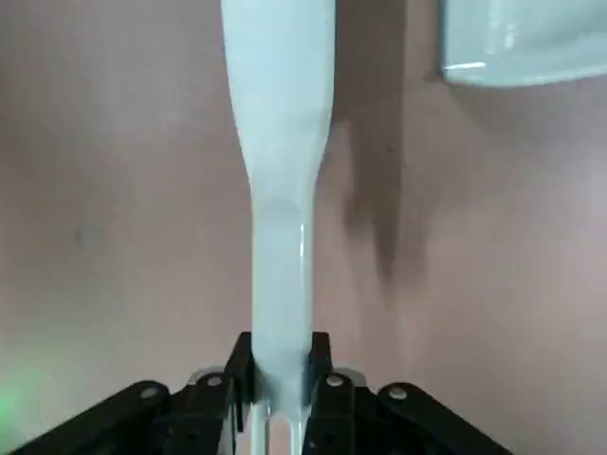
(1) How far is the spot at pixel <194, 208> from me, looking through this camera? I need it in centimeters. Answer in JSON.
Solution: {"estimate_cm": 21.8}
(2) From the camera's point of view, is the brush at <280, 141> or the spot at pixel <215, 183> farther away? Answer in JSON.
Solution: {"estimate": "spot at pixel <215, 183>"}
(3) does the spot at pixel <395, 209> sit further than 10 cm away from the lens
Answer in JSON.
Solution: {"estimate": true}
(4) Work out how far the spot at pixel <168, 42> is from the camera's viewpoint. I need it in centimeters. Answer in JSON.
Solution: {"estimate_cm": 17.9}
